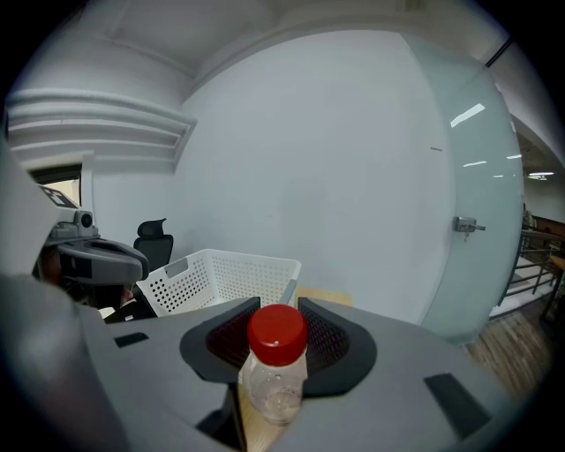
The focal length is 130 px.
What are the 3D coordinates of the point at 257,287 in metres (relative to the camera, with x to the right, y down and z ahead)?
(-0.074, 0.175, 0.390)

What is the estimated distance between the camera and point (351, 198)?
2.229 ft

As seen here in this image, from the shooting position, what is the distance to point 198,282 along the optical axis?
0.397 m

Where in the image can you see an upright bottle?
(275, 370)

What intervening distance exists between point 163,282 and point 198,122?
148.9 centimetres

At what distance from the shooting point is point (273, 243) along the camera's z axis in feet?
3.047

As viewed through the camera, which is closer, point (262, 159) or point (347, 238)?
point (347, 238)

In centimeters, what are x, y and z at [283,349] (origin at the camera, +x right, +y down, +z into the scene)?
(0.1, 7.1, 6.5)

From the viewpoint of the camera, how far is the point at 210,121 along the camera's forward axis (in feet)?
3.028

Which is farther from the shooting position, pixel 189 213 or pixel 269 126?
pixel 189 213

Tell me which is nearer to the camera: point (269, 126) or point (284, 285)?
point (284, 285)

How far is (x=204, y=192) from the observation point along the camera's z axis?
1104 millimetres

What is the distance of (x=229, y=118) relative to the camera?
848 millimetres

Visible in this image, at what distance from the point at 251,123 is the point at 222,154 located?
0.330 metres

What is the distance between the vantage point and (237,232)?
3.409 ft

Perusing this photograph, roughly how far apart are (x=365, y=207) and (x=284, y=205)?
0.476m

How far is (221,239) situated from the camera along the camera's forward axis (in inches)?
44.60

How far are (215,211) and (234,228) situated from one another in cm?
24.5
